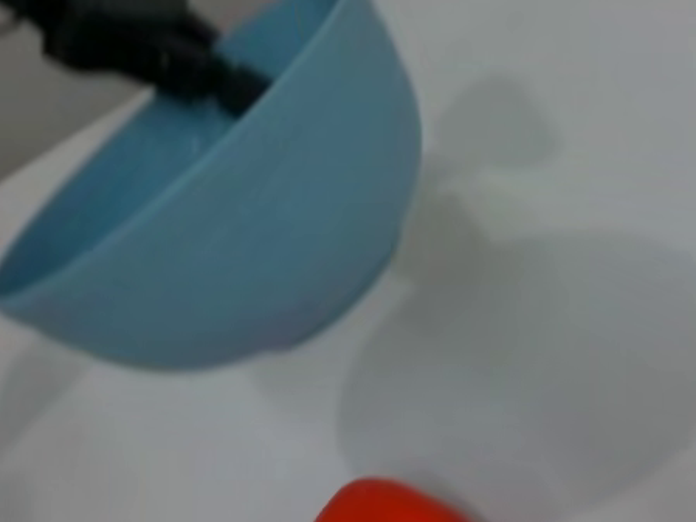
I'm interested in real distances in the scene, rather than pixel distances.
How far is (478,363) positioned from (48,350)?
27.7 cm

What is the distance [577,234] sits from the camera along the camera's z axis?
0.439 m

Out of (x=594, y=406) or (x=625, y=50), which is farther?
(x=625, y=50)

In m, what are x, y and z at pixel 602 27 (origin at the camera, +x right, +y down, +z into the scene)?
(0.152, -0.140, 0.553)

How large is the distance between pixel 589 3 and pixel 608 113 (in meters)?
0.117

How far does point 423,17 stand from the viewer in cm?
66.0

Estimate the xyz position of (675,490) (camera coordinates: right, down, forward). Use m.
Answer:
(0.114, 0.080, 0.326)

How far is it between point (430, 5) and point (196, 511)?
1.317ft

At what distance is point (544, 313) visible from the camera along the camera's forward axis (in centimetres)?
41.4

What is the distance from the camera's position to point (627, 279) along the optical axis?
404mm

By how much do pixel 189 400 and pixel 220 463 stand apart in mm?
48

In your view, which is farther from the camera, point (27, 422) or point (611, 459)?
point (27, 422)

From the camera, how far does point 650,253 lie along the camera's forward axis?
16.14 inches

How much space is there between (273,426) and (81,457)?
0.372 ft

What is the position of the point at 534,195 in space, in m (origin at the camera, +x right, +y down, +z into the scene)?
(0.095, -0.033, 0.474)

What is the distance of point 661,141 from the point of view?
0.459m

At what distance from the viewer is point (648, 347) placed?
0.374m

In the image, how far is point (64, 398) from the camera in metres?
0.526

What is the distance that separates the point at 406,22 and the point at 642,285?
335mm

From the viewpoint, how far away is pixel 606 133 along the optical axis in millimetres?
481

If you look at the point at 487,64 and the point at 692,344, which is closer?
the point at 692,344
